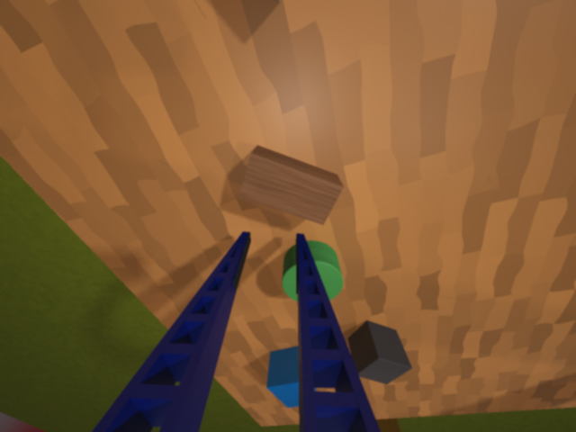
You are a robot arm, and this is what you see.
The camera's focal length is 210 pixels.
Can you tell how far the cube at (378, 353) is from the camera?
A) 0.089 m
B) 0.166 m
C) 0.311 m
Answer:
B
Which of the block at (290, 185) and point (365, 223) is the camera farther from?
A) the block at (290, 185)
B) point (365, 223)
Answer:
B
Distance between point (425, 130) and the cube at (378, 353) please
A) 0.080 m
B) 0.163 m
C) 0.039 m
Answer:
B
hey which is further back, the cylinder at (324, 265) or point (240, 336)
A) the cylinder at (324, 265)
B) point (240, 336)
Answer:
B
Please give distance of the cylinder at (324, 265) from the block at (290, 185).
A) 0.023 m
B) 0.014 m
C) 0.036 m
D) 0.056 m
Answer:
D
